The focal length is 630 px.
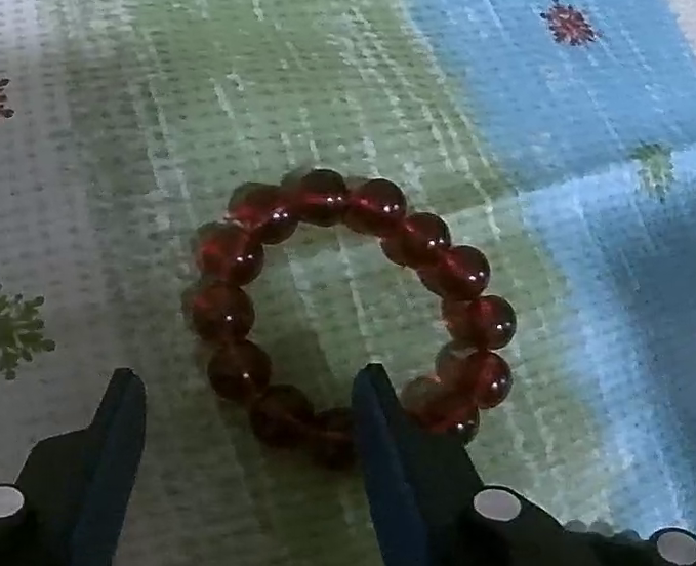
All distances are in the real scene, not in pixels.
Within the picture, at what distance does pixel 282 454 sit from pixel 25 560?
0.067 metres

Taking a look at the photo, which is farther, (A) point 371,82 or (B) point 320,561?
(A) point 371,82

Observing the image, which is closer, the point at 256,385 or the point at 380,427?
the point at 380,427

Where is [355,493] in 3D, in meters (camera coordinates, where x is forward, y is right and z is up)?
(0.130, 0.003, -0.045)

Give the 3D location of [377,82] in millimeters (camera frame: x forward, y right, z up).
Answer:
(167, 9, 54)

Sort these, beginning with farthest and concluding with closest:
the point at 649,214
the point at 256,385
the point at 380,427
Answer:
the point at 649,214 → the point at 256,385 → the point at 380,427

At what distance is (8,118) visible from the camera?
0.438 feet

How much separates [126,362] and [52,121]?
6.2cm

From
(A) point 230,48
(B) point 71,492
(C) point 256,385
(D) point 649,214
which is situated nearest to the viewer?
(B) point 71,492

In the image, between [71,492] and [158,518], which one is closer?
[71,492]

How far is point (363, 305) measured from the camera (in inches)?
5.70

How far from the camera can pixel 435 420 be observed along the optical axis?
138 millimetres

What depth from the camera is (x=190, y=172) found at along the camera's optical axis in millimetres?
143

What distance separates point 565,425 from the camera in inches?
5.89

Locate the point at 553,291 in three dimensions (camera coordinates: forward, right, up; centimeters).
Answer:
(16.0, 5.4, -0.3)

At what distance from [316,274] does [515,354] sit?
0.053m

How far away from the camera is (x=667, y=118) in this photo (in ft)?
0.642

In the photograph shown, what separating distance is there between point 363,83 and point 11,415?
4.76 inches

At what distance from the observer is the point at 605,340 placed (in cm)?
16.0

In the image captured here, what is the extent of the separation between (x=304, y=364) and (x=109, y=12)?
4.21 inches

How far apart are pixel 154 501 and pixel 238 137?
87 mm

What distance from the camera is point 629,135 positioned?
0.187 metres

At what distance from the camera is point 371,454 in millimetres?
106
